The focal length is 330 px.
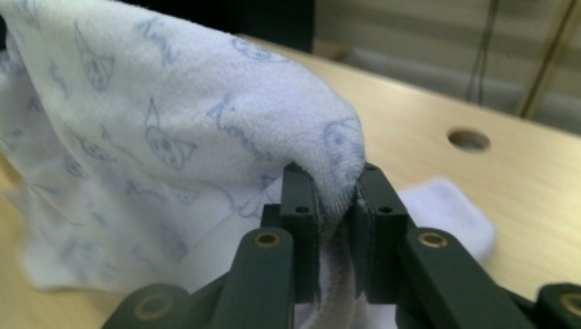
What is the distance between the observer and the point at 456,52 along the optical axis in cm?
136.8

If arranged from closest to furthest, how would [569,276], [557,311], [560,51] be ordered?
[557,311]
[569,276]
[560,51]

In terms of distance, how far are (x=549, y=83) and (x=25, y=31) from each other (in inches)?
61.01

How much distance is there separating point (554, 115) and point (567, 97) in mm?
145

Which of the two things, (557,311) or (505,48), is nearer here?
(557,311)

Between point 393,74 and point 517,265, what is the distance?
4.904 feet

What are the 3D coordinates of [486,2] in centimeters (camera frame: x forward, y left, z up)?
(120.1, -72.3, 59.9)

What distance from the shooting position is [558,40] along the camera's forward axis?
1.133 meters

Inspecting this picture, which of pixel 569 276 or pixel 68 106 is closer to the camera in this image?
pixel 68 106

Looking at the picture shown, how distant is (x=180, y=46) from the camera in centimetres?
12.3

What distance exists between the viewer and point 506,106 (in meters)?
1.369

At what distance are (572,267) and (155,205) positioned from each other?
320 mm

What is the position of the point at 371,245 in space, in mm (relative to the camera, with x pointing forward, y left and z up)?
(78, -19, -19)

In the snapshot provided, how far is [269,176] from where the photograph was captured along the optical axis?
0.400ft

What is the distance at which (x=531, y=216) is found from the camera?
0.307 metres

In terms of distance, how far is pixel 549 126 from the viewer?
1382 mm

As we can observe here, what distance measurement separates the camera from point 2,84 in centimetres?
19.9

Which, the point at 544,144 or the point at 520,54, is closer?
the point at 544,144

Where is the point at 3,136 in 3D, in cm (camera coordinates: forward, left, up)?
(20.9, 17.7, 1.7)

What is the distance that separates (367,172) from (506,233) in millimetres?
265

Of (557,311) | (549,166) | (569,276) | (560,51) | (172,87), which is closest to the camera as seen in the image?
(557,311)

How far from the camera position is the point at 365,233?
0.264 ft

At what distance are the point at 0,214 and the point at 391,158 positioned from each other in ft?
1.441
